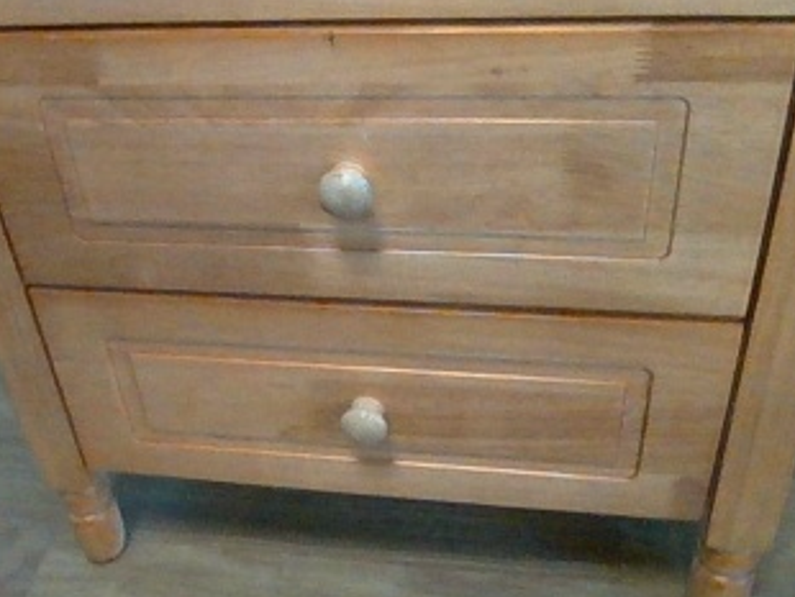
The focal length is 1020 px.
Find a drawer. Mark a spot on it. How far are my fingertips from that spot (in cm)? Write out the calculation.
Where the fingertips would meet: pixel (381, 536), depth ~ 10.0 cm
Drawer: pixel (421, 403), depth ~ 56.4 cm
Forward = object depth - fingertip depth = 56.4 - 10.0 = 46.4 cm
Right of the fingertips ~ 5.8 cm
Down from the fingertips ~ 3.0 cm
Distance = sqrt(forward**2 + right**2 + down**2) = sqrt(46.4**2 + 5.8**2 + 3.0**2) = 46.9 cm
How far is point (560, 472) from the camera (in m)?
0.577
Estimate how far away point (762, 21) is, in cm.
39.9
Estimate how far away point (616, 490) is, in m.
0.578
